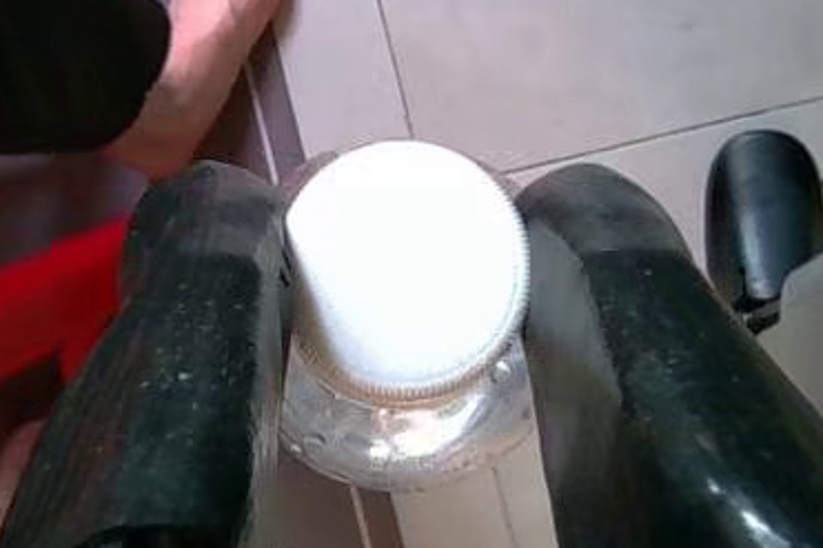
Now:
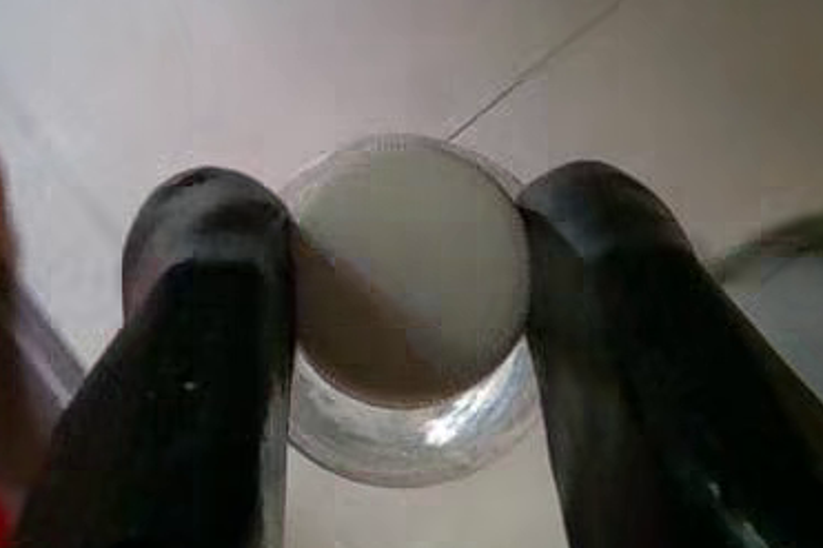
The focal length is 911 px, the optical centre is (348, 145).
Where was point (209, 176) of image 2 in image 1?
on the gripper
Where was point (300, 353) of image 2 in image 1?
on the gripper
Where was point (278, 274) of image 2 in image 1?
on the gripper
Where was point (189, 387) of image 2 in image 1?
on the gripper
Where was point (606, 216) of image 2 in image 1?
on the gripper
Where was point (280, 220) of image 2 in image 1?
on the gripper
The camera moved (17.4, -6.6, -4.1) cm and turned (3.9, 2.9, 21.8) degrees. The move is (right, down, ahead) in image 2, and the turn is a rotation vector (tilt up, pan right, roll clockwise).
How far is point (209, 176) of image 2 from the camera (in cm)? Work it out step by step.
In image 1: it moves with the camera, so can't triangulate
Estimated depth ≈ 9.9 cm
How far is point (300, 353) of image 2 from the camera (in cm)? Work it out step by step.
In image 1: it moves with the camera, so can't triangulate
Estimated depth ≈ 9.4 cm
